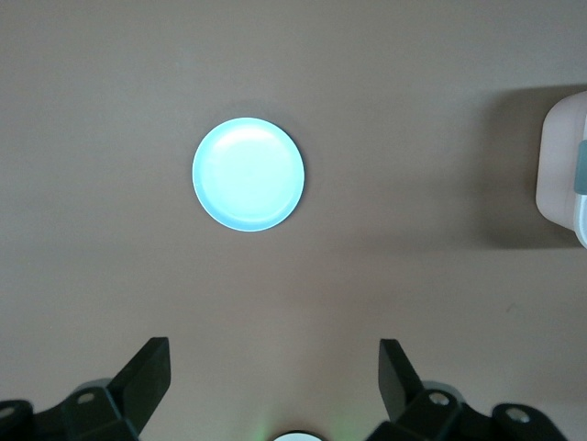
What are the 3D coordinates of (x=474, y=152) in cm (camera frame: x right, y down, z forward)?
(28.6, -11.5, 56.7)

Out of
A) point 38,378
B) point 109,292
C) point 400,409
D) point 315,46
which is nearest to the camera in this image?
point 400,409

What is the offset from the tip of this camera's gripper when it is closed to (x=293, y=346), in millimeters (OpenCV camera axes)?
(4, 166, 499)

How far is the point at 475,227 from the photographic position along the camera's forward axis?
23.35 inches

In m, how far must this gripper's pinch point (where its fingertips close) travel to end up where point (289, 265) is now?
0.463

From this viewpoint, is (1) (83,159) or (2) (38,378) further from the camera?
(2) (38,378)

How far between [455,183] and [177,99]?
0.474 metres

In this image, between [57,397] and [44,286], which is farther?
[57,397]

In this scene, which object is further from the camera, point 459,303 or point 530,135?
point 459,303

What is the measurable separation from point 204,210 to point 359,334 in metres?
0.357

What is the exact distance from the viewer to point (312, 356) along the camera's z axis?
2.181 ft

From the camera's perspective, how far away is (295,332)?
0.656 metres

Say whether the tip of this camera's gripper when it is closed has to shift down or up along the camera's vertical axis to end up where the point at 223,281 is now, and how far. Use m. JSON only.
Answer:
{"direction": "down", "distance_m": 0.041}

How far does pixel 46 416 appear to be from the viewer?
0.104 m

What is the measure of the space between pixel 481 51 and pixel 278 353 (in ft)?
1.994

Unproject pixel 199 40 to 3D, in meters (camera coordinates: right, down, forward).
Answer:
(-0.152, -0.288, 0.555)

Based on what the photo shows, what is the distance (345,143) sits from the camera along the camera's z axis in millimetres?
577

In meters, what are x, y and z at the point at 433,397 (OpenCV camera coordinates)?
(0.041, 0.052, 0.106)

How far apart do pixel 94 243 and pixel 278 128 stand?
393mm

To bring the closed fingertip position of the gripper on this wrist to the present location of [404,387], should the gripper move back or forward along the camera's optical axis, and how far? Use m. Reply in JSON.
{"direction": "back", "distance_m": 0.049}

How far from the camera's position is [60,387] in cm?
71.6

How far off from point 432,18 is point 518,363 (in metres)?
0.607

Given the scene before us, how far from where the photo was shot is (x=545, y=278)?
605 mm

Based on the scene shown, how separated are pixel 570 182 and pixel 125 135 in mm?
668

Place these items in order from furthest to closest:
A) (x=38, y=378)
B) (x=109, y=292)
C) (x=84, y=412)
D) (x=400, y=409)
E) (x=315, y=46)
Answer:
1. (x=38, y=378)
2. (x=109, y=292)
3. (x=315, y=46)
4. (x=400, y=409)
5. (x=84, y=412)

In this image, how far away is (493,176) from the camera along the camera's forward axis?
1.881 feet

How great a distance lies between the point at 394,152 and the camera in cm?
57.5
